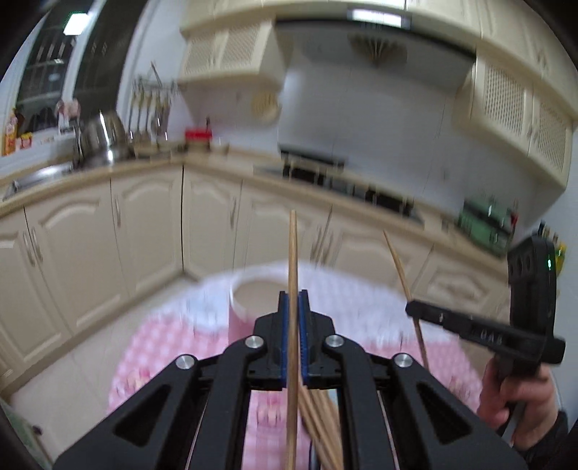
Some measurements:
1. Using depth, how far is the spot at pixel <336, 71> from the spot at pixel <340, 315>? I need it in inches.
53.7
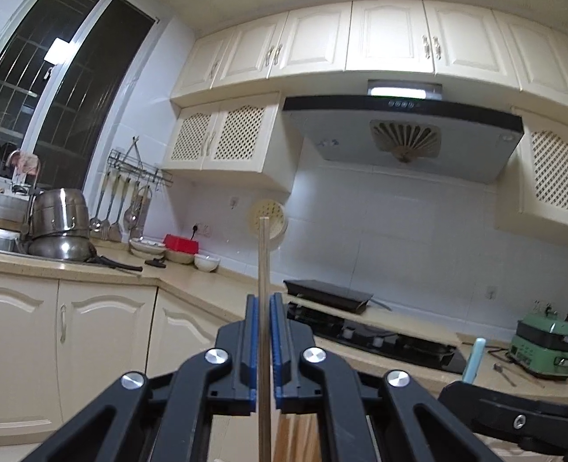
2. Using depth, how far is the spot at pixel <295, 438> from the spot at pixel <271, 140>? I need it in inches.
47.0
